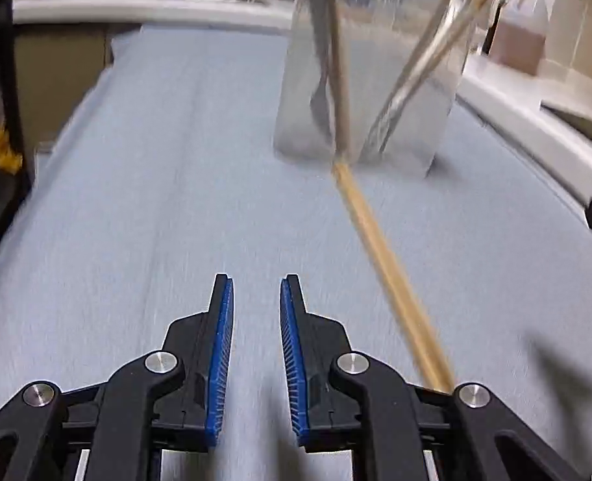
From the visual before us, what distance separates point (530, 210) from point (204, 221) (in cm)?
28.9

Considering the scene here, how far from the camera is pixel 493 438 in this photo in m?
0.059

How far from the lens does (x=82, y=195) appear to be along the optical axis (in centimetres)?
22.6

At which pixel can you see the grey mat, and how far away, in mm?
(159, 219), 227 mm

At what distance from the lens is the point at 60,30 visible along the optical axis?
0.611 m

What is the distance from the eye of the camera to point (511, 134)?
445 millimetres

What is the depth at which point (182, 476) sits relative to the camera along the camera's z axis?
0.390ft

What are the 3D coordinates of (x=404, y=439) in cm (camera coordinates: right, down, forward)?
(1.9, 3.5, 6.2)

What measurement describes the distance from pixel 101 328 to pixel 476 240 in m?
0.248

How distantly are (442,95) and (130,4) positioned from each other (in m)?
0.630

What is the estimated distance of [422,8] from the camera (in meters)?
0.249

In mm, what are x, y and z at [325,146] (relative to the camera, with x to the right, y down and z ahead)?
(24, -75, 315)

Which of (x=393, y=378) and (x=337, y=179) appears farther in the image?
(x=337, y=179)

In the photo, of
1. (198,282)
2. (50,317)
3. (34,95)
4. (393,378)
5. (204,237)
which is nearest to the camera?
(393,378)

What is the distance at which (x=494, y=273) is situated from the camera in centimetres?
24.6

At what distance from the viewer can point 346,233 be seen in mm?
253

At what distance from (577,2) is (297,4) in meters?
0.999
